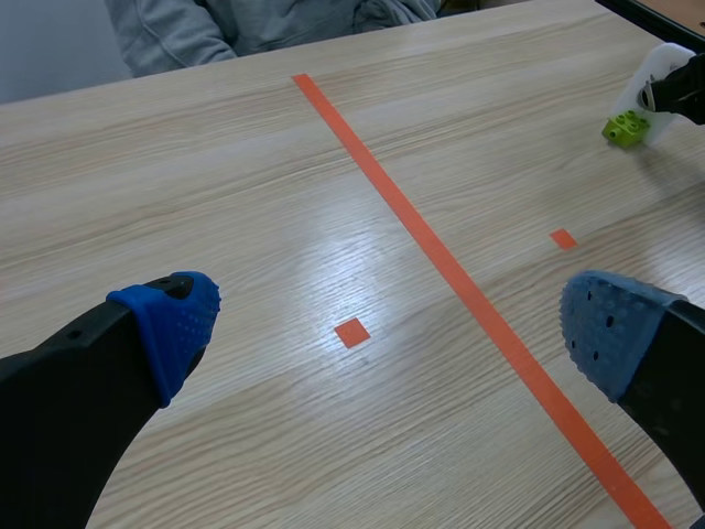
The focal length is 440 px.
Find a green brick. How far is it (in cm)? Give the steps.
Pixel: (625, 129)
Edge pixels: (616, 144), (636, 114)
Size in pixels = √((636 − 616)² + (144 − 114)²) = 36 px
Actual size ≈ 3.5 cm
Depth = focal length × actual size / size in pixels = 440 × 3.5 / 36 = 42.8 cm
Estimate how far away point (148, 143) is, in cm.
41.6
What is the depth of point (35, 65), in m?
0.747
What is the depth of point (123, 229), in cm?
35.8
